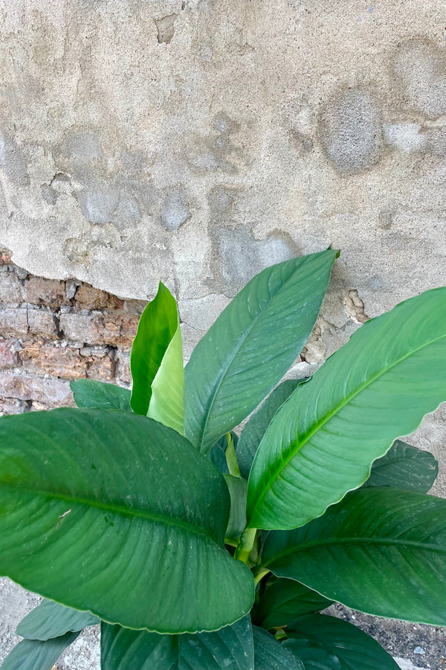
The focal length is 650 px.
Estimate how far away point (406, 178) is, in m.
1.07
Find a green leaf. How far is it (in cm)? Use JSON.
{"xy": [253, 346], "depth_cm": 103.2}
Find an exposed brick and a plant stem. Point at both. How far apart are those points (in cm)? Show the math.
Exposed brick: pixel (53, 361), depth: about 161.8 cm
Plant stem: pixel (232, 457), depth: about 106.8 cm
Offset across the image: about 45.4 cm
Depth offset = 161.8 - 106.8 = 55.0 cm
Straight-line distance = sqrt(offset across the image^2 + depth offset^2) = sqrt(45.4^2 + 55.0^2) = 71.3 cm
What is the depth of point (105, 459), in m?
0.72
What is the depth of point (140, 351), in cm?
100.5
